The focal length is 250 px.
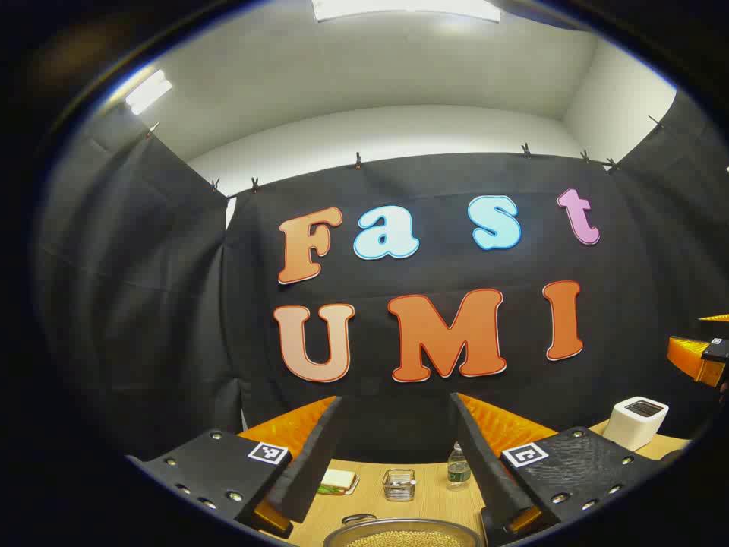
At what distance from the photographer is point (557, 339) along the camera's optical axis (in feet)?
1.369

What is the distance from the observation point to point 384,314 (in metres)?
0.588

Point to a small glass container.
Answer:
(399, 484)

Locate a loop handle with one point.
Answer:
[358, 517]

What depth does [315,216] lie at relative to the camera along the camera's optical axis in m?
0.713

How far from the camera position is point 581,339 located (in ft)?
1.295

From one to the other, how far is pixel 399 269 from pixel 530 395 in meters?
0.500

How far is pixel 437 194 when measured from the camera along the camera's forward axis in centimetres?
64.6

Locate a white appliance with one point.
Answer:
(635, 422)

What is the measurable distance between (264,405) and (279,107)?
1.652 m

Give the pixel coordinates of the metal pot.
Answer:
(404, 533)

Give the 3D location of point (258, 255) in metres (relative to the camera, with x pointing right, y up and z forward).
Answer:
(-0.350, 0.066, 0.744)

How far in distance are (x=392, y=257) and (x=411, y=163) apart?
380 mm

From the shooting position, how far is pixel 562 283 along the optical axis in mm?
453

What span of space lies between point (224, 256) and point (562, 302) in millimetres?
1059

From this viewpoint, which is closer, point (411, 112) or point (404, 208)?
point (404, 208)

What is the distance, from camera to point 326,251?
0.676 metres

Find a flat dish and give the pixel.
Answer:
(337,481)

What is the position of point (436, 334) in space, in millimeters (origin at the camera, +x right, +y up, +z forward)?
(165, -163, 531)

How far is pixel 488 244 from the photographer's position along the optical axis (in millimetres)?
559

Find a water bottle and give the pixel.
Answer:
(458, 465)

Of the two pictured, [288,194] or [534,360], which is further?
[288,194]
